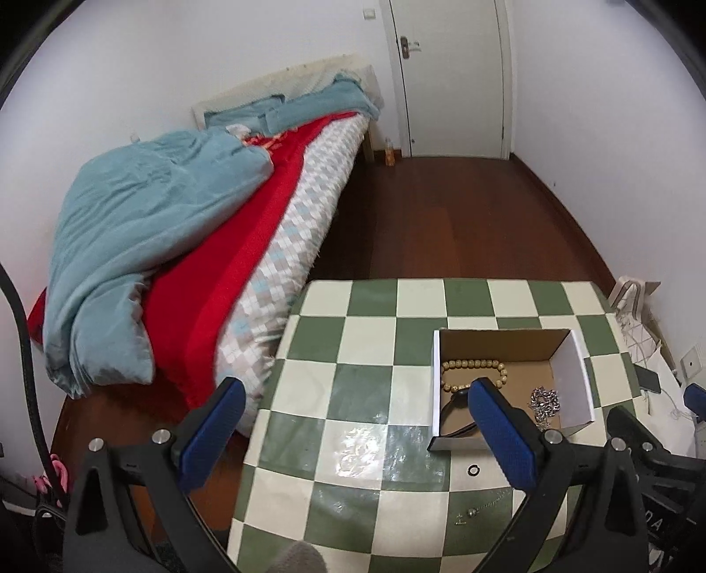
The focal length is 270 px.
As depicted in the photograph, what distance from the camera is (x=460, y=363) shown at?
0.324 meters

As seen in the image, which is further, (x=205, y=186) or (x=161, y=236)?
(x=205, y=186)

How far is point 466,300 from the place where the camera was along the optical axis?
1.311ft

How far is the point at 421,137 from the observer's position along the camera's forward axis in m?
1.868

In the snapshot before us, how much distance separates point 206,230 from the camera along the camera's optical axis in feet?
1.809

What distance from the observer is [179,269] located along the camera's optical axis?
1.586 feet

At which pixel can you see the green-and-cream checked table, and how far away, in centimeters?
(353, 384), 34.0 centimeters

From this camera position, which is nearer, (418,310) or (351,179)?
(418,310)

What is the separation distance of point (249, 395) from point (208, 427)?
0.331 metres

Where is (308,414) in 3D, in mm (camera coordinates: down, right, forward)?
(146, -60, 319)

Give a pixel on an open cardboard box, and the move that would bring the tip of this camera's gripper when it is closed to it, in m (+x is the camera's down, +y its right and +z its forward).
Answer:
(574, 366), offset (0.044, 0.258, 0.105)

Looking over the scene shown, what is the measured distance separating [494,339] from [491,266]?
90.0cm

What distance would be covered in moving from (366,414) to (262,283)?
301 mm

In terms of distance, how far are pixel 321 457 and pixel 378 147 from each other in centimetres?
225.3

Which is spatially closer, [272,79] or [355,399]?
[355,399]

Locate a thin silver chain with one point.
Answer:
(472, 513)

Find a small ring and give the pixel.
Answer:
[473, 470]

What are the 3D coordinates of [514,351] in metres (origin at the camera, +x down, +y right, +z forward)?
(0.066, 0.203, 0.300)

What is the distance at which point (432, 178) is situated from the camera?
5.533 ft

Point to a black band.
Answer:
[455,403]

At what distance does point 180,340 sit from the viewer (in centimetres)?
36.5

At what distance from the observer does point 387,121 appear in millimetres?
1803

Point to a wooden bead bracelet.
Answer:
(475, 365)
